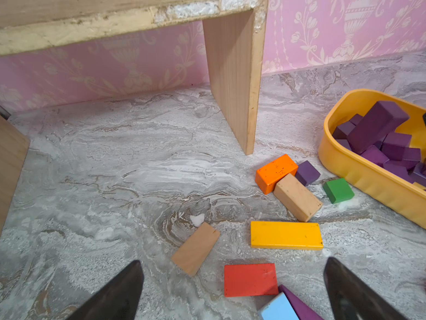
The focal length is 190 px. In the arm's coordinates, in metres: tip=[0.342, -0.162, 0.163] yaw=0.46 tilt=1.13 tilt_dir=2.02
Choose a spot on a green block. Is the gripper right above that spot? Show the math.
Green block: at (338, 190)
Going straight down, the gripper lands at: (232, 293)
Offset right in the image ≈ 0.155 m
Offset up in the image ≈ 0.119 m
Image right, in the arm's axes = (cos(yaw), sin(yaw)) = (cos(0.46), sin(0.46)) = (0.896, 0.444)
Image up, in the arm's axes = (-sin(yaw), cos(yaw)) = (-0.444, 0.896)
Move = offset right × image right + offset up × image up = 0.155 × (0.896, 0.444) + 0.119 × (-0.444, 0.896) = (0.086, 0.175) m
Goal = tip + move = (0.342, -0.162) + (0.086, 0.175) = (0.428, 0.013) m
Distance to move = √(0.086² + 0.175²) = 0.195 m
Lined up (within 0.02 m)? 0.195 ≥ 0.02, so no
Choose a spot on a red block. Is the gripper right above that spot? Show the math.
Red block: at (250, 279)
Going straight down, the gripper lands at: (232, 293)
Offset right in the image ≈ 0.021 m
Offset up in the image ≈ 0.012 m
Image right, in the arm's axes = (cos(yaw), sin(yaw)) = (cos(0.46), sin(0.46)) = (0.896, 0.444)
Image up, in the arm's axes = (-sin(yaw), cos(yaw)) = (-0.444, 0.896)
Move = offset right × image right + offset up × image up = 0.021 × (0.896, 0.444) + 0.012 × (-0.444, 0.896) = (0.013, 0.020) m
Goal = tip + move = (0.342, -0.162) + (0.013, 0.020) = (0.355, -0.142) m
Distance to move = √(0.013² + 0.020²) = 0.024 m
Lined up (within 0.02 m)? 0.024 ≥ 0.02, so no
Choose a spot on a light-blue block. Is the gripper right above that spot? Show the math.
Light-blue block: at (280, 316)
Going straight down, the gripper lands at: (232, 293)
Offset right in the image ≈ 0.046 m
Offset up in the image ≈ -0.018 m
Image right, in the arm's axes = (cos(yaw), sin(yaw)) = (cos(0.46), sin(0.46)) = (0.896, 0.444)
Image up, in the arm's axes = (-sin(yaw), cos(yaw)) = (-0.444, 0.896)
Move = offset right × image right + offset up × image up = 0.046 × (0.896, 0.444) + (-0.018) × (-0.444, 0.896) = (0.049, 0.004) m
Goal = tip + move = (0.342, -0.162) + (0.049, 0.004) = (0.391, -0.158) m
Distance to move = √(0.049² + 0.004²) = 0.049 m
Lined up (within 0.02 m)? 0.049 ≥ 0.02, so no
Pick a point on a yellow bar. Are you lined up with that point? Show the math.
Yellow bar: at (287, 234)
Going straight down, the gripper lands at: (232, 293)
Offset right in the image ≈ 0.069 m
Offset up in the image ≈ 0.058 m
Image right, in the arm's axes = (cos(yaw), sin(yaw)) = (cos(0.46), sin(0.46)) = (0.896, 0.444)
Image up, in the arm's axes = (-sin(yaw), cos(yaw)) = (-0.444, 0.896)
Move = offset right × image right + offset up × image up = 0.069 × (0.896, 0.444) + 0.058 × (-0.444, 0.896) = (0.036, 0.083) m
Goal = tip + move = (0.342, -0.162) + (0.036, 0.083) = (0.378, -0.079) m
Distance to move = √(0.036² + 0.083²) = 0.090 m
Lined up (within 0.02 m)? 0.090 ≥ 0.02, so no
